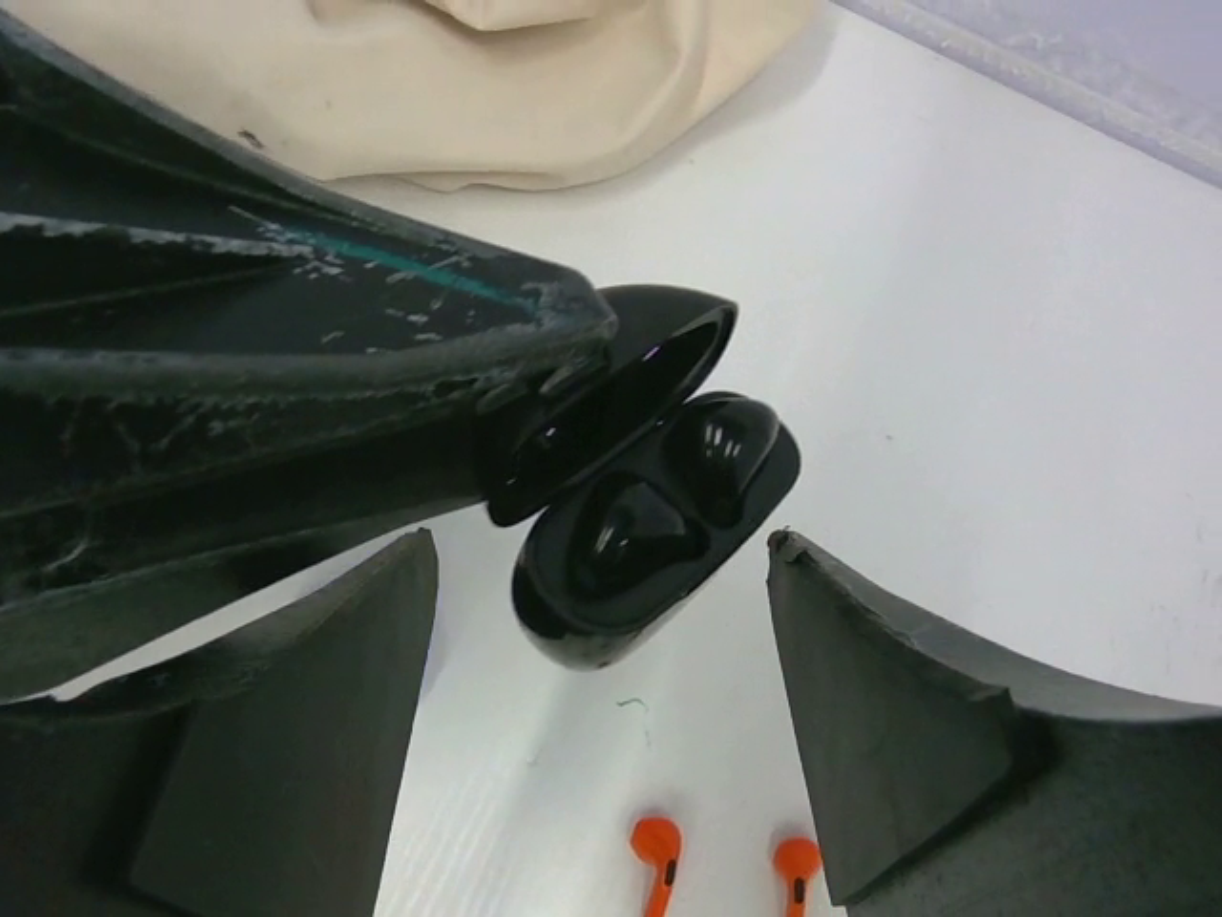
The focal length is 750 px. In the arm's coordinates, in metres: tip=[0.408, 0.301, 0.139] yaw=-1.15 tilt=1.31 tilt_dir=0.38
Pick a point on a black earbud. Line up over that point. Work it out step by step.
Black earbud: at (718, 444)
Going straight down, the gripper lands at: (601, 545)
Gap right in the picture ≈ 0.005 m
Gap up in the picture ≈ -0.006 m (as if seen from straight overhead; perspective puts the point's pixel above the landing spot)
Picture right, in the arm's axes = (cos(yaw), sin(yaw)) = (cos(-1.15), sin(-1.15)) = (0.408, -0.913)
Picture up, in the arm's axes = (-sin(yaw), cos(yaw)) = (0.913, 0.408)
Move = gap right × picture right + gap up × picture up = 0.005 × (0.408, -0.913) + (-0.006) × (0.913, 0.408) = (-0.003, -0.007) m
New position = tip + move = (0.408, 0.301) + (-0.003, -0.007) = (0.405, 0.294) m
Length of the move = √((-0.003)² + (-0.007)²) = 0.008 m
Already lined up (within 0.02 m)? 0.008 < 0.02, so yes
